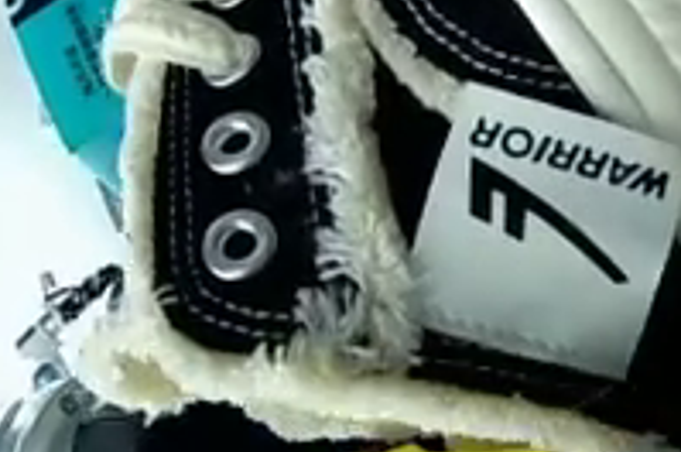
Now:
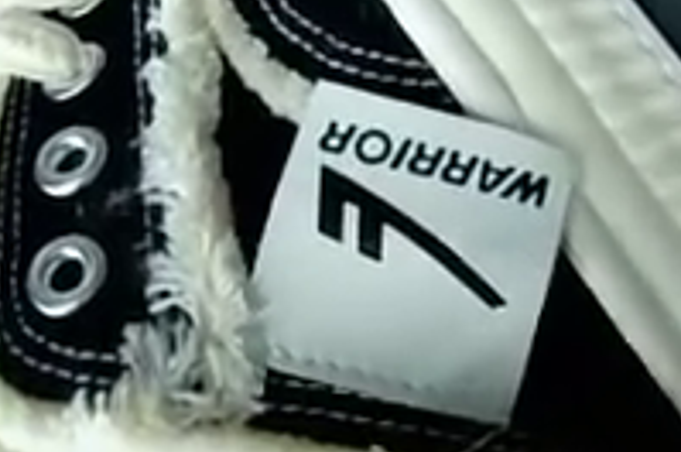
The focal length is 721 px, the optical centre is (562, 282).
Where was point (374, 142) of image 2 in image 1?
[518, 138]
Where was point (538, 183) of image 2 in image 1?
[660, 178]
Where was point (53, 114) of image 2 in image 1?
[213, 99]
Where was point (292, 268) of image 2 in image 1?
[447, 245]
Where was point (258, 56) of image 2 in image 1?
[407, 54]
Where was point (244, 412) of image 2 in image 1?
[404, 364]
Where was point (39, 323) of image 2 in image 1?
[216, 286]
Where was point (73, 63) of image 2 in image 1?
[229, 53]
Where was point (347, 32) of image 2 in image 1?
[490, 37]
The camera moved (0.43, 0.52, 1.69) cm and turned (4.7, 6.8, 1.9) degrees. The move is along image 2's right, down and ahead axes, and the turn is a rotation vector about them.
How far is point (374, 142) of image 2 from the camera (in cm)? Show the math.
Same point in image 1: (518, 138)
Lens distortion: too large to triangulate
Depth by eye ≈ 9.0 cm
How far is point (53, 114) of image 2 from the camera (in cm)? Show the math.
Same point in image 1: (213, 99)
Lens distortion: too large to triangulate
Depth by eye ≈ 8.5 cm
